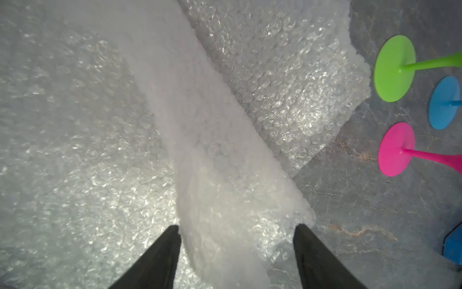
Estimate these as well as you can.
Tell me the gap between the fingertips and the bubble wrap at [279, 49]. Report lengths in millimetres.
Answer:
The bubble wrap at [279, 49] is 142 mm away.
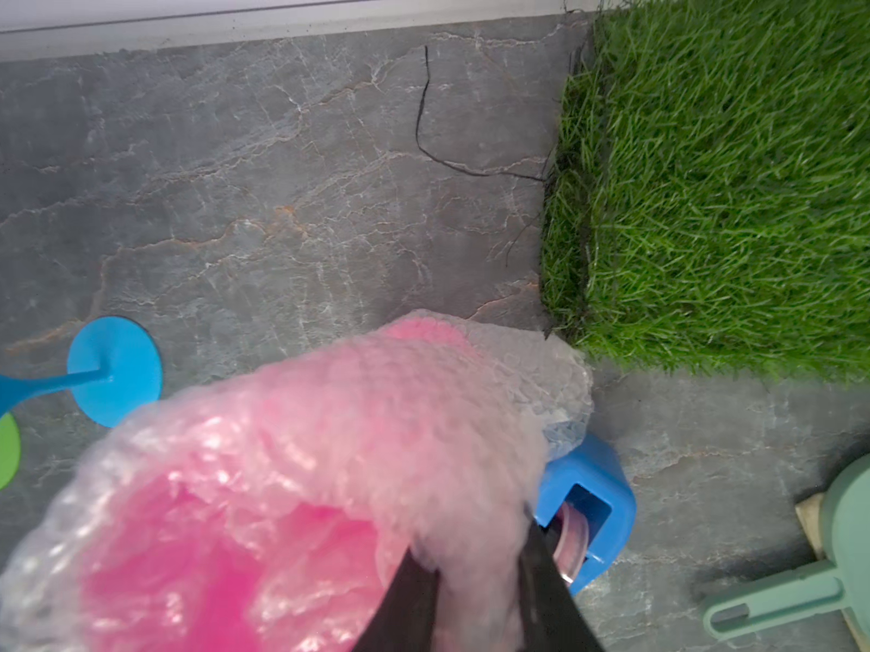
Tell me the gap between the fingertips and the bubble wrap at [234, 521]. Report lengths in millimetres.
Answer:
The bubble wrap at [234, 521] is 59 mm away.
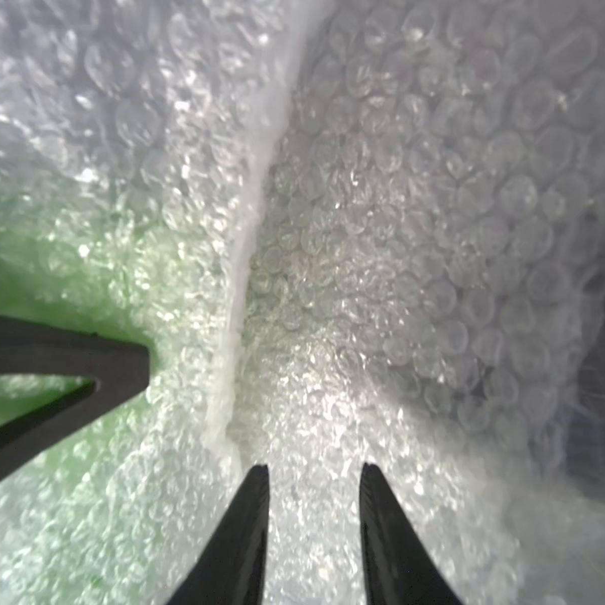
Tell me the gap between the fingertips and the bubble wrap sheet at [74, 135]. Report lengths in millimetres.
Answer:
The bubble wrap sheet at [74, 135] is 104 mm away.
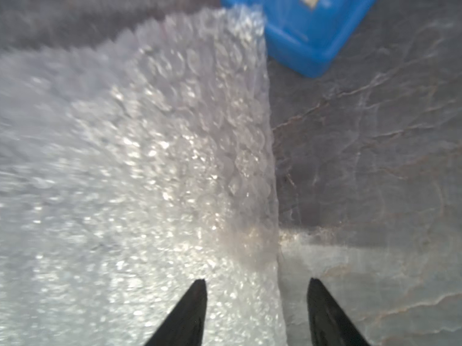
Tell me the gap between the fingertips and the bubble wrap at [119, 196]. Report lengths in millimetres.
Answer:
The bubble wrap at [119, 196] is 94 mm away.
